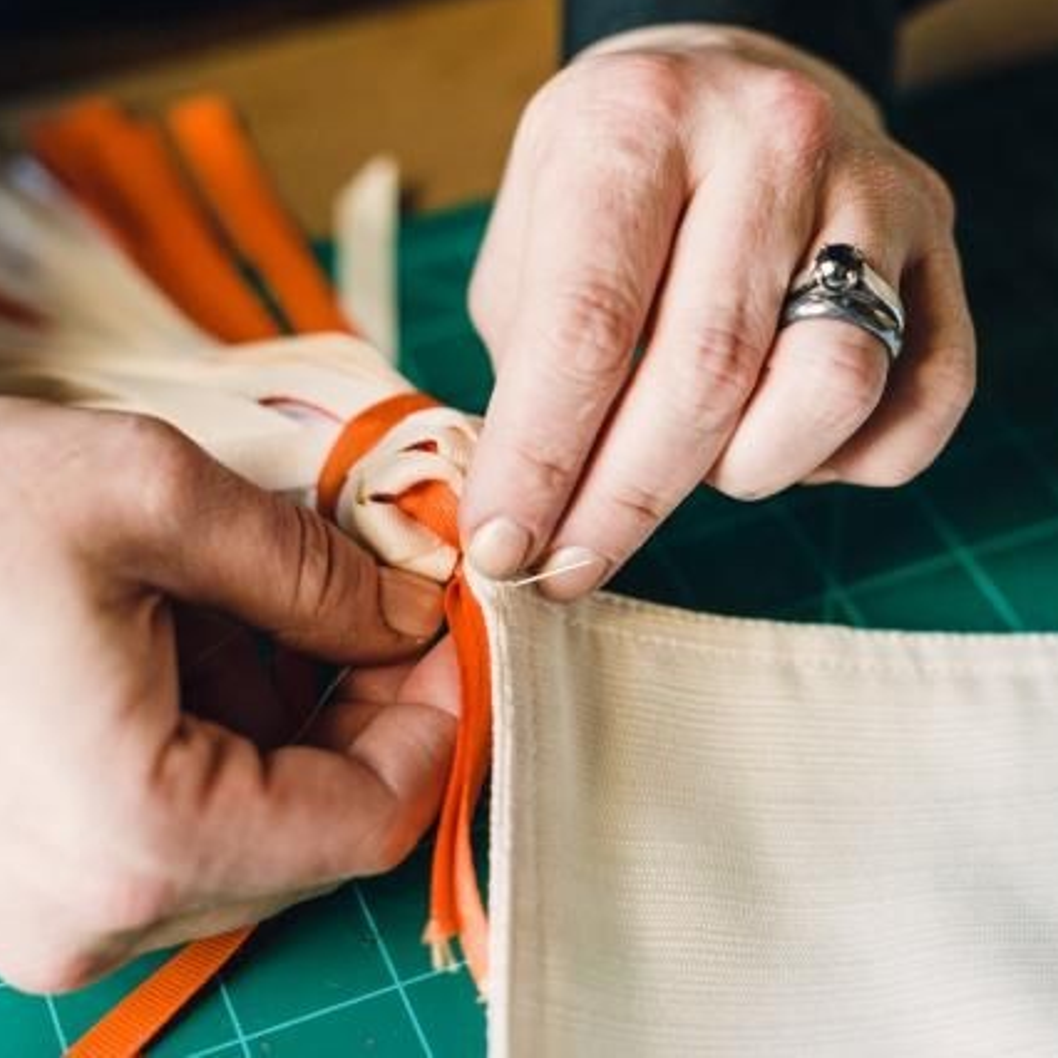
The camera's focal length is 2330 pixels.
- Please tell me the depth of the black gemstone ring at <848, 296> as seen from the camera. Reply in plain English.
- Around 16.1 inches.
